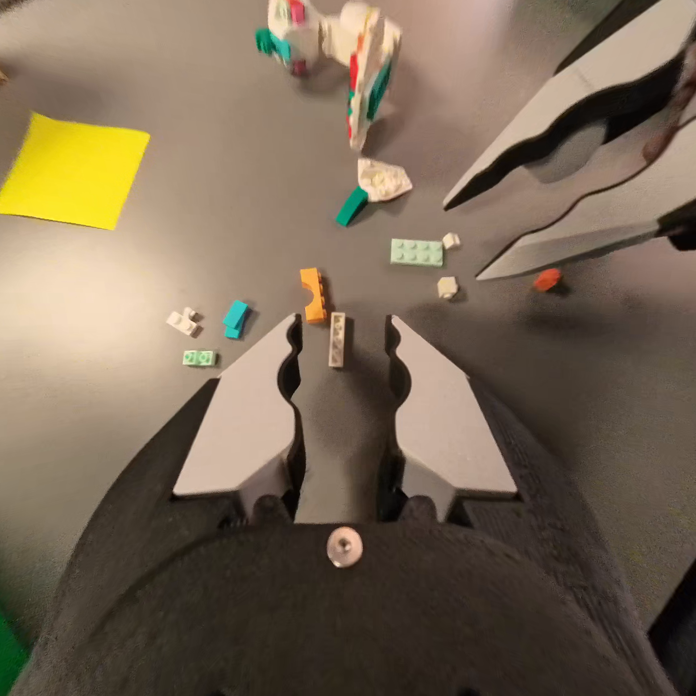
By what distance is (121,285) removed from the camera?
0.177 m

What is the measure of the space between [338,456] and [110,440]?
12.2 cm

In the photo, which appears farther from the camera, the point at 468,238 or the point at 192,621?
the point at 468,238

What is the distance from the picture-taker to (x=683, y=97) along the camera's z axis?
136 mm

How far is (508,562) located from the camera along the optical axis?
0.159ft

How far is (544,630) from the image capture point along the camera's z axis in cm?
4.1

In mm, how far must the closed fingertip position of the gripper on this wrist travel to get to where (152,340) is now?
116

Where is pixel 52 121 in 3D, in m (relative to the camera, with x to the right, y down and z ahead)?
(-0.206, -0.158, 0.204)

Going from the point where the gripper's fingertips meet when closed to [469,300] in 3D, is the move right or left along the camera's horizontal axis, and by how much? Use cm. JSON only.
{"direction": "right", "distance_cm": 7.5}

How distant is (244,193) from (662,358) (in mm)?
280

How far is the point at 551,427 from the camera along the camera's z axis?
0.164m

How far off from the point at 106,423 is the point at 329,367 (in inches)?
4.88

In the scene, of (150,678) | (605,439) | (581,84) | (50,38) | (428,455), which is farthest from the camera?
(50,38)

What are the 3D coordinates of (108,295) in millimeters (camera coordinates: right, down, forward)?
(-144, -32, 176)

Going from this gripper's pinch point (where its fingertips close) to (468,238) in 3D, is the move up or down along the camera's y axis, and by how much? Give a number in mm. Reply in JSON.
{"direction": "up", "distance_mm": 56}

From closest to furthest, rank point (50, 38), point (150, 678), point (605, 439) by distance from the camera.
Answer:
point (150, 678)
point (605, 439)
point (50, 38)

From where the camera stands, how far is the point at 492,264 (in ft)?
0.474

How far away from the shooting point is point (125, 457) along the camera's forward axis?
0.507 feet

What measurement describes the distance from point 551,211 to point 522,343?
98 mm

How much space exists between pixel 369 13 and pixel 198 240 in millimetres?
151

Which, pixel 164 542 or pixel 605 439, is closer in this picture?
pixel 164 542

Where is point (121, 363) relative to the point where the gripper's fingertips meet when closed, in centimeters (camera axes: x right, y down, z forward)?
(-12.9, 2.4, 1.4)

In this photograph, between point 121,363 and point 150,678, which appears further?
point 121,363

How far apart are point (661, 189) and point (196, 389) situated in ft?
0.727

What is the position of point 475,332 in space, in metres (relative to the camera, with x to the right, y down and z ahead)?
(0.077, -0.009, 0.176)

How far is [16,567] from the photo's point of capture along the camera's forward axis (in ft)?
0.464

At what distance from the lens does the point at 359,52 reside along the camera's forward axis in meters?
0.153
